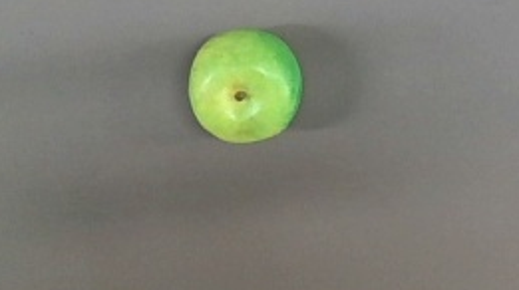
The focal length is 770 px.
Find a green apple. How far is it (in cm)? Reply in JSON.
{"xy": [245, 72], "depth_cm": 52.9}
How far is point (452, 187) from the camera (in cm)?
61.8
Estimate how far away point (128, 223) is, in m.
0.63
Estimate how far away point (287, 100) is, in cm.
54.0
